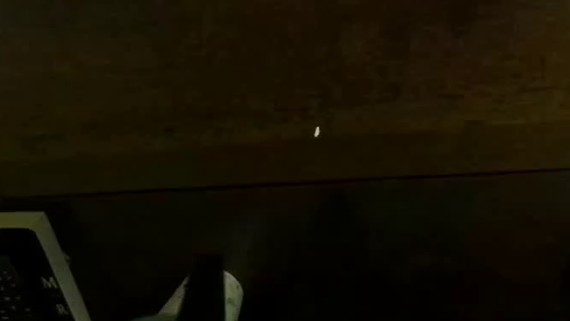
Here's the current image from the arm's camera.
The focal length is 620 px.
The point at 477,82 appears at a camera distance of 45 cm.
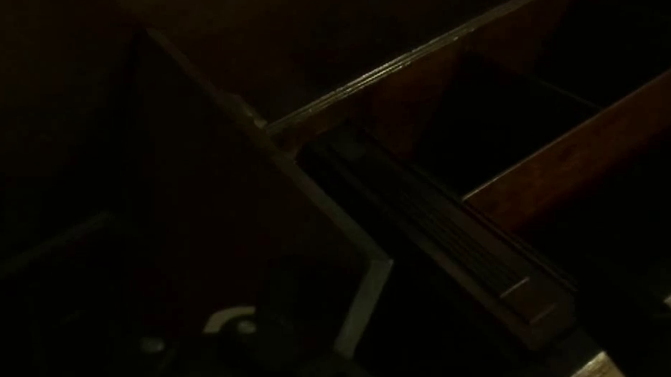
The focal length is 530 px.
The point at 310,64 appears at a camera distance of 36 cm.
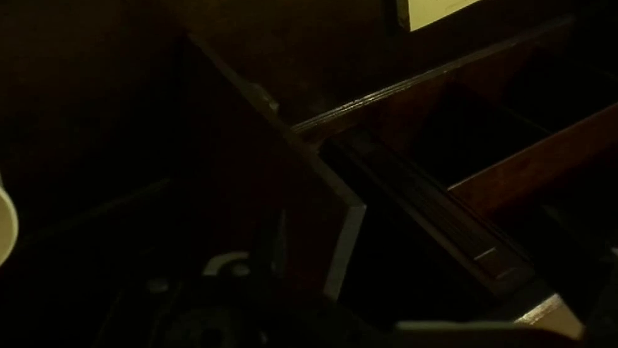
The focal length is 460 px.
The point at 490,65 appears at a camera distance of 50 cm.
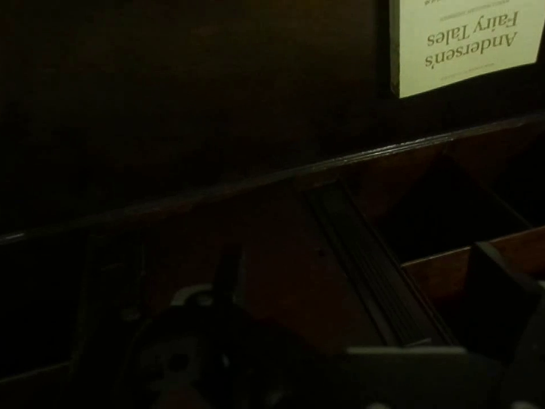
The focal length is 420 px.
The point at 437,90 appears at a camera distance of 39 cm.
